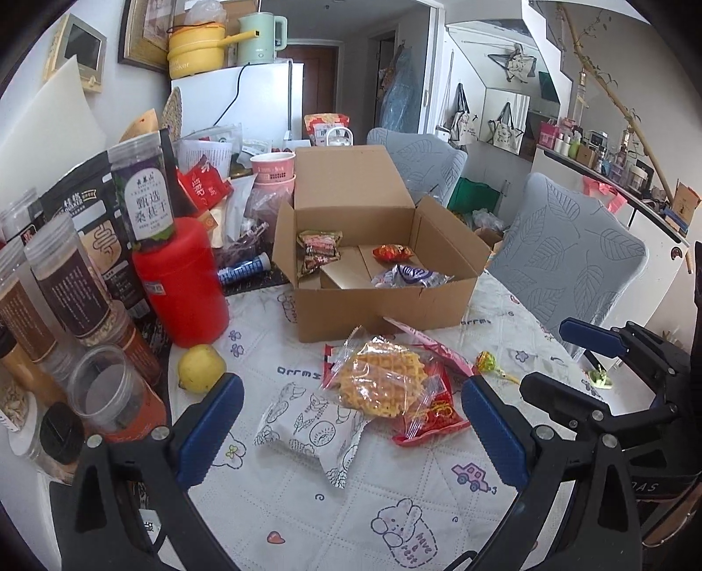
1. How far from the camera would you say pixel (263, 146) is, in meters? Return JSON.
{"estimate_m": 0.691}
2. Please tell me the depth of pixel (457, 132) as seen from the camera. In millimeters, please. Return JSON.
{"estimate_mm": 1679}
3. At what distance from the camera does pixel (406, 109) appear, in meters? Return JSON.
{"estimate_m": 1.744}
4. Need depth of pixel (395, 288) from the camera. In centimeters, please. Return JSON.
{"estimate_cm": 29.3}
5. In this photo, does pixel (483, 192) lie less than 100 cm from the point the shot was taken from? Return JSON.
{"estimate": false}
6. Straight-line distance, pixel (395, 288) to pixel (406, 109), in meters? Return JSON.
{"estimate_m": 2.122}
